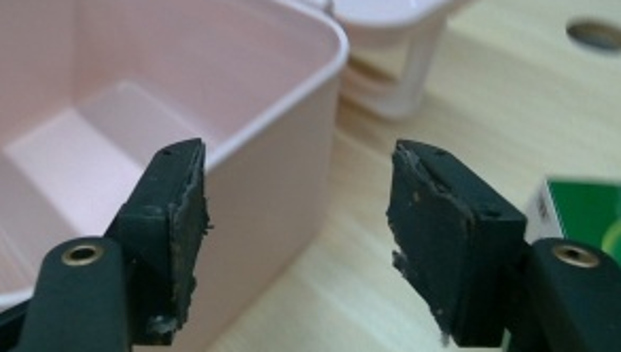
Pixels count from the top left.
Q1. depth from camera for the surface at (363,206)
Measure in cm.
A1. approximately 28.4cm

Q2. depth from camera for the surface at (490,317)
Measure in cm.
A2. approximately 7.8cm

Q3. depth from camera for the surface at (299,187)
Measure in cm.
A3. approximately 20.3cm

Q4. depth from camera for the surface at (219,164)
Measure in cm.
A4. approximately 13.9cm

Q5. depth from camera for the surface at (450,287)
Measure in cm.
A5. approximately 7.9cm

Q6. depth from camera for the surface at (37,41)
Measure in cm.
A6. approximately 27.3cm

